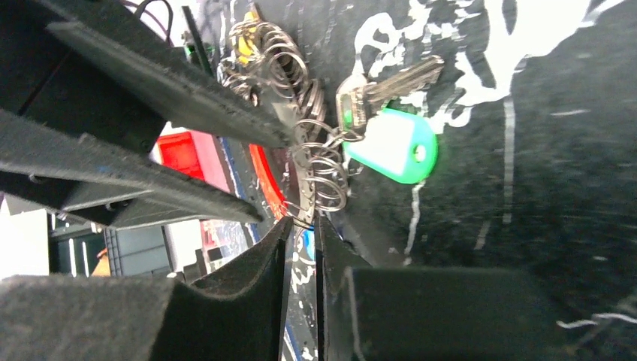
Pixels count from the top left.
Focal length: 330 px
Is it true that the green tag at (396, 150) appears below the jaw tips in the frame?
No.
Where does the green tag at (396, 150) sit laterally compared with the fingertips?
It's 3.4 centimeters right.
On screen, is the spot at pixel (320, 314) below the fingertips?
Yes.
